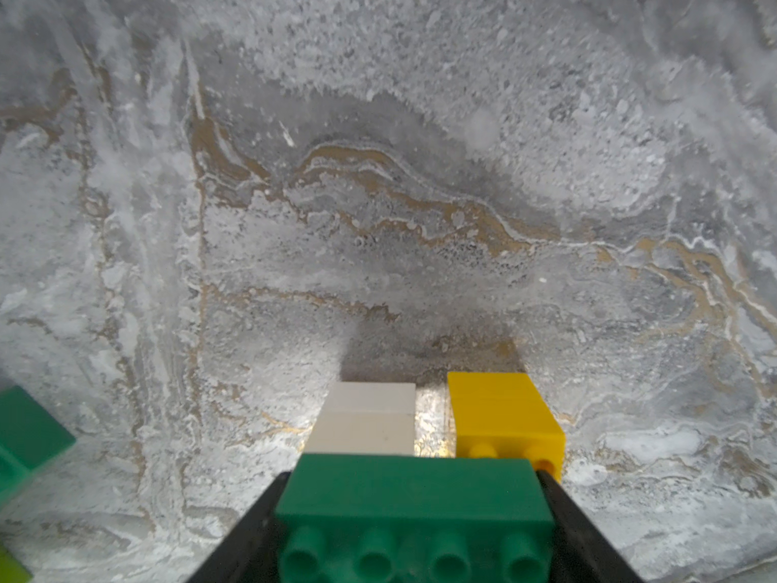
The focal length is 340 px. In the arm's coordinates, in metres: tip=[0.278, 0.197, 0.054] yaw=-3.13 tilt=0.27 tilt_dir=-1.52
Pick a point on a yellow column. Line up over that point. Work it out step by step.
Yellow column: at (502, 417)
Spot straight below the gripper: (418, 492)
Error right in the image ≈ 0.025 m
Error up in the image ≈ 0.015 m
Image right, in the arm's axes = (cos(yaw), sin(yaw)) = (cos(-3.13), sin(-3.13)) = (-1.000, -0.012)
Image up, in the arm's axes = (-sin(yaw), cos(yaw)) = (0.012, -1.000)
Move = error right × image right + error up × image up = 0.025 × (-1.000, -0.012) + 0.015 × (0.012, -1.000) = (-0.025, -0.015) m
New position = tip + move = (0.278, 0.197) + (-0.025, -0.015) = (0.253, 0.182) m
Length of the move = √((-0.025)² + (-0.015)²) = 0.029 m
Lined up to begin with (within 0.02 m)? 0.029 ≥ 0.02, so no
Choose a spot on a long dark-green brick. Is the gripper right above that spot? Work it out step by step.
Long dark-green brick: at (413, 527)
Spot straight below the gripper: (418, 492)
Error right in the image ≈ -0.001 m
Error up in the image ≈ 0.010 m (measured in the arm's xy plane; from this camera angle, the point appears below the landing spot)
Image right, in the arm's axes = (cos(yaw), sin(yaw)) = (cos(-3.13), sin(-3.13)) = (-1.000, -0.012)
Image up, in the arm's axes = (-sin(yaw), cos(yaw)) = (0.012, -1.000)
Move = error right × image right + error up × image up = -0.001 × (-1.000, -0.012) + 0.010 × (0.012, -1.000) = (0.001, -0.010) m
New position = tip + move = (0.278, 0.197) + (0.001, -0.010) = (0.279, 0.187) m
Length of the move = √(0.001² + (-0.010)²) = 0.010 m
Lined up (within 0.02 m)? 0.010 < 0.02, so yes
